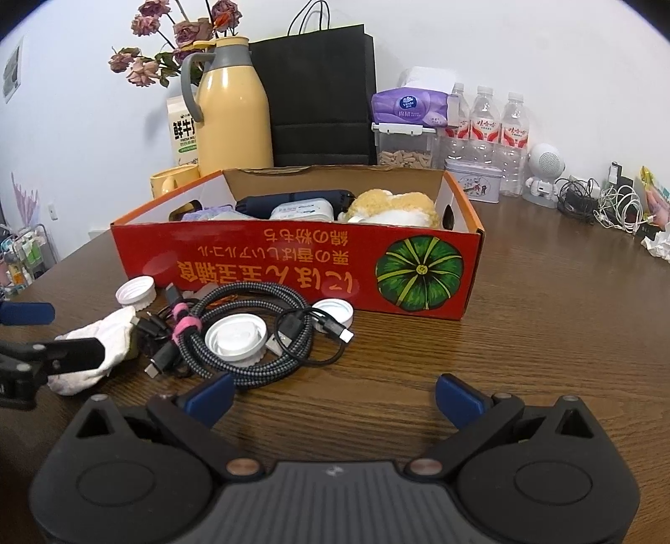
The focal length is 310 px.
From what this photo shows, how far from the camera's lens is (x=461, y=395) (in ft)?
0.35

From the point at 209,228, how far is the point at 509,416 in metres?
0.22

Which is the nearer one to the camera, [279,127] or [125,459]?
[125,459]

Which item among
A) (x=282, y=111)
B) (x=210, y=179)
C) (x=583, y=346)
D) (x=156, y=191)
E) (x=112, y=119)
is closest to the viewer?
(x=583, y=346)

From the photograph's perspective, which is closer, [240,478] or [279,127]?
[240,478]

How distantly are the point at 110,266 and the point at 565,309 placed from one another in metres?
0.52

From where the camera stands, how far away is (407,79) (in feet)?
1.53

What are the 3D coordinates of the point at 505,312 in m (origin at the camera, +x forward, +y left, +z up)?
(0.227, -0.138, -0.008)

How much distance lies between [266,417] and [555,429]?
0.454ft

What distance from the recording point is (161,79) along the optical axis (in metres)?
0.46

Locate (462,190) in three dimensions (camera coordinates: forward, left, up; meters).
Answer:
(0.267, -0.121, 0.107)

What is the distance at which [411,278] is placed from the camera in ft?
0.68

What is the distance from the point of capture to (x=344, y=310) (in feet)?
0.72

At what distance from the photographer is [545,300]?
239 millimetres

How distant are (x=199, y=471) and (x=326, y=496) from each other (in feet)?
0.08

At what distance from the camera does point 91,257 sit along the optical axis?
0.37m

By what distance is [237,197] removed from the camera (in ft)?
1.45

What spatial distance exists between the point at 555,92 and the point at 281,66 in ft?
1.88

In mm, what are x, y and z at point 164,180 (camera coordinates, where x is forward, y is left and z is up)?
(448, 295, 209)

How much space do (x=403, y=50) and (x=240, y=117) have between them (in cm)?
36.9

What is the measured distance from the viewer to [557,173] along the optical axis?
0.47 metres

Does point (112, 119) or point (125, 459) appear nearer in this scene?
point (125, 459)

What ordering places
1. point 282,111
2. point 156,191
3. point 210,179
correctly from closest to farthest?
point 210,179, point 156,191, point 282,111
